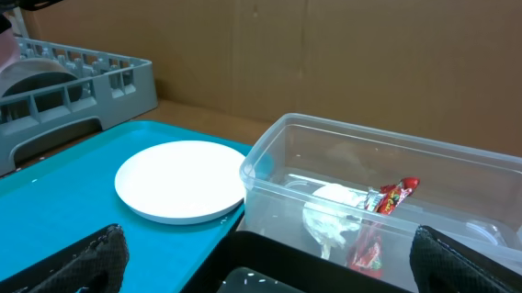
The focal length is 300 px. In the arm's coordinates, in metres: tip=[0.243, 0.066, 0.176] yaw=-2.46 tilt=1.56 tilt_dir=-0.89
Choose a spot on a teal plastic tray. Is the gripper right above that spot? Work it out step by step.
Teal plastic tray: at (44, 207)
Spot straight below the gripper: below the picture
Gap right in the picture: about -0.260 m
Gap up in the picture: about 0.215 m
Picture right, in the arm's axes = (cos(yaw), sin(yaw)) = (cos(-2.46), sin(-2.46)) = (-0.777, -0.630)
Picture up, in the arm's axes = (-sin(yaw), cos(yaw)) = (0.630, -0.777)
Move = gap right * picture right + gap up * picture up = -0.260 * (-0.777, -0.630) + 0.215 * (0.630, -0.777) = (0.337, -0.003) m
New position = tip + move = (0.243, 0.066) + (0.337, -0.003) = (0.580, 0.063) m
Length of the move = sqrt(0.337^2 + (-0.003)^2) = 0.337 m
Lined up (within 0.02 m)? 0.337 >= 0.02, so no
